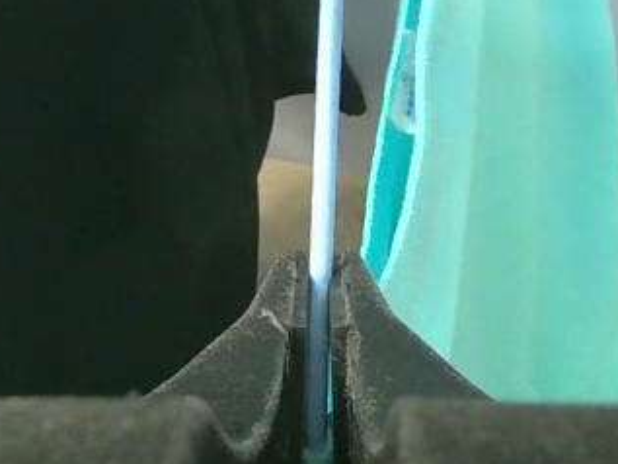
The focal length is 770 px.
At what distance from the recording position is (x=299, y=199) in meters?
0.673

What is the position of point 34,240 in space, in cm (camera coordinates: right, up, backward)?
(-8.7, -0.3, -24.4)

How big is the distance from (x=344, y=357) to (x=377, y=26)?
0.443m

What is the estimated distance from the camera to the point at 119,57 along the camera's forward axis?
0.918 feet

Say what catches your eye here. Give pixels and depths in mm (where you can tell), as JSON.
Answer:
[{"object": "thin light-blue hanger wire", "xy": [324, 0]}, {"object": "teal t-shirt", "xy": [509, 98]}, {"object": "black t-shirt", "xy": [22, 156], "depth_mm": 236}]

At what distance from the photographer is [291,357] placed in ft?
0.314

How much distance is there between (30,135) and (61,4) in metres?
0.046

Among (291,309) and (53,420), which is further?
(291,309)

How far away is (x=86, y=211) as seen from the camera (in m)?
0.269

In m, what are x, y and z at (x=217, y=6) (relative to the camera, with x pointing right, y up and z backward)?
(-0.042, 0.104, -0.350)

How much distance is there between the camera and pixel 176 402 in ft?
0.122

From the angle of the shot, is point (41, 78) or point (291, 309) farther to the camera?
point (41, 78)

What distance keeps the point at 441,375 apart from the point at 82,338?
0.676ft

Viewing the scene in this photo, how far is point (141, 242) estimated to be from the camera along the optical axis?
0.984ft

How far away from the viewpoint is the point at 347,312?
0.360 ft

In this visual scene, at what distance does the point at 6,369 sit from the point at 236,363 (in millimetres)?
168

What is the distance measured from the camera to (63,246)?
0.258 metres
